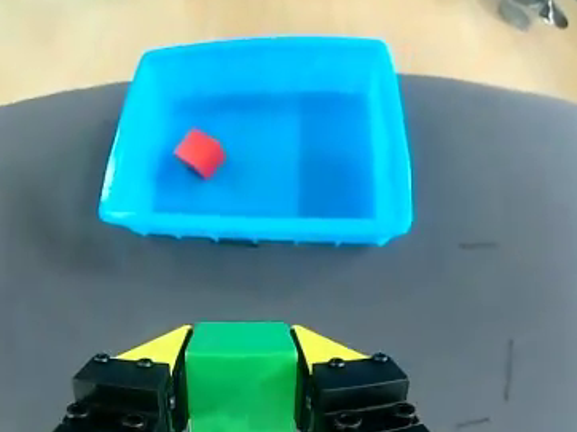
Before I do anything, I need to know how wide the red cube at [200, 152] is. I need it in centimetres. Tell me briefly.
About 4.0 centimeters.
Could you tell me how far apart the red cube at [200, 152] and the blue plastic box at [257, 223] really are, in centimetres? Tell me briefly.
roughly 10.2 centimeters
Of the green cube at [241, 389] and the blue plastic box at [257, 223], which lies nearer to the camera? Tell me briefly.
The green cube is closer.
